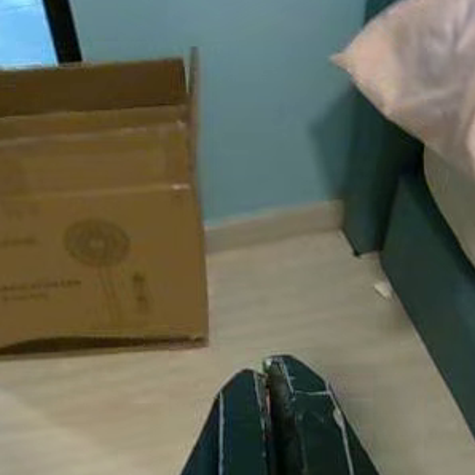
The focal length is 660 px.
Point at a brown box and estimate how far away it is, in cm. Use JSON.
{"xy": [26, 198], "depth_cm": 78.6}
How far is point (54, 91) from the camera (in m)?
0.861
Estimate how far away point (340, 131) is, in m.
1.036
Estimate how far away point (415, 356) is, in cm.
101.0
